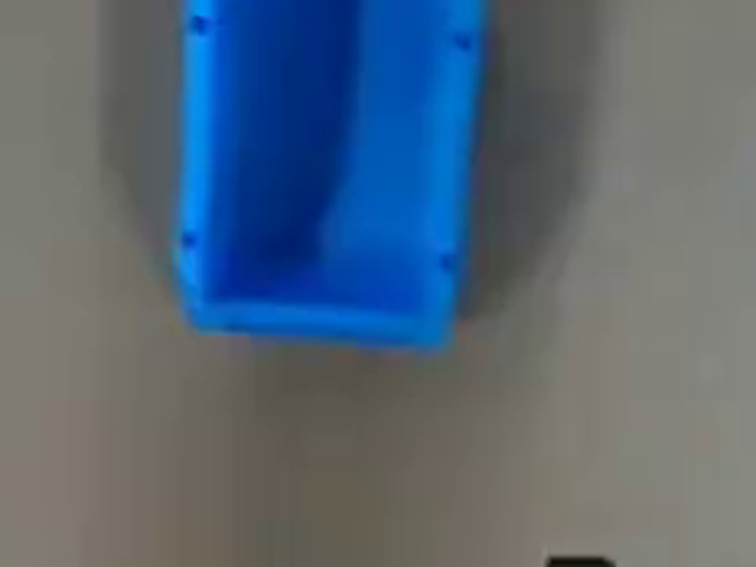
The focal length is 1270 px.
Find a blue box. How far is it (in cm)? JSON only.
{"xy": [334, 53], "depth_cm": 56.7}
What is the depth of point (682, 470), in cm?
58.9
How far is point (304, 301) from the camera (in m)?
0.557
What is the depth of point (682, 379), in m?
0.581
